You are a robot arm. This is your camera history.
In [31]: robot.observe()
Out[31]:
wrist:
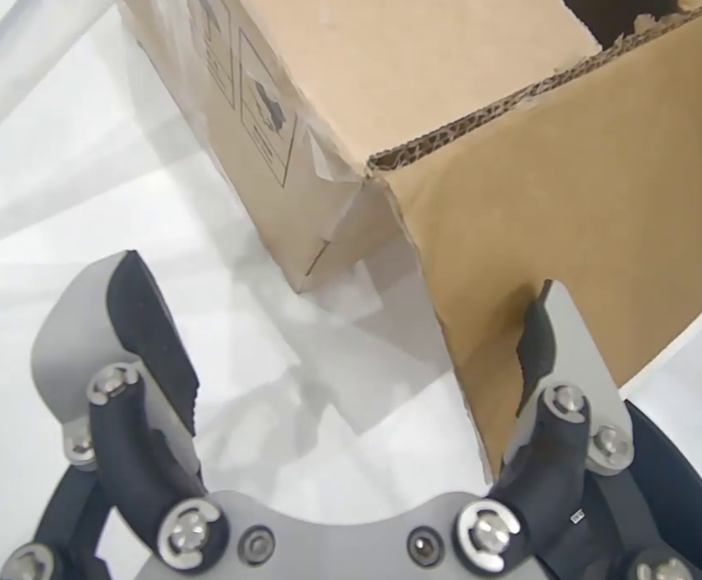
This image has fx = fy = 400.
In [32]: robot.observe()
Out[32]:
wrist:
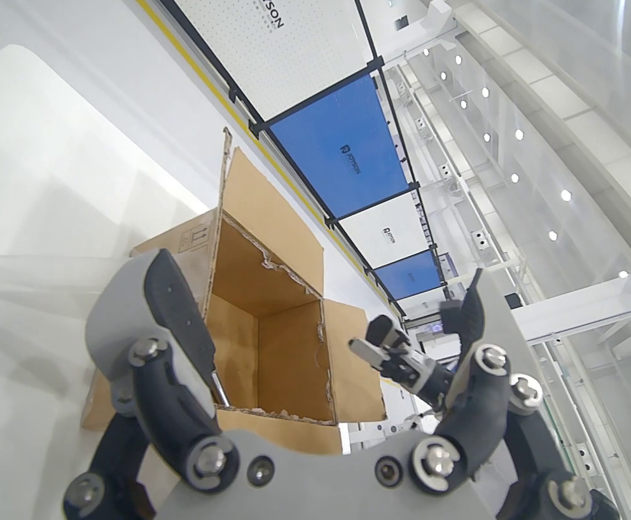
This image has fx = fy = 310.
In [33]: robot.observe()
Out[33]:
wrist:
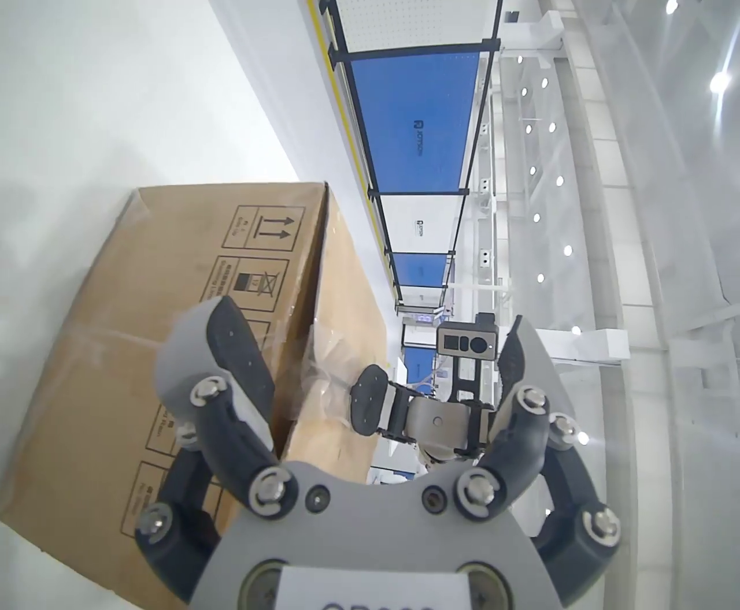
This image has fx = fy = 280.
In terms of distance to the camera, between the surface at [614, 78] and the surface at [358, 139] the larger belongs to the surface at [614, 78].
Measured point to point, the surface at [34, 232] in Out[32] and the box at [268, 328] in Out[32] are 40.6 centimeters apart.
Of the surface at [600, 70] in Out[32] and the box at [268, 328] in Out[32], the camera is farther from the surface at [600, 70] in Out[32].
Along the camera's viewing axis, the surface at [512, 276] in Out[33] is 666.0 centimeters out.
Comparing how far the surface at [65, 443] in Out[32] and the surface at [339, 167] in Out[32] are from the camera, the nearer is the surface at [65, 443] in Out[32].
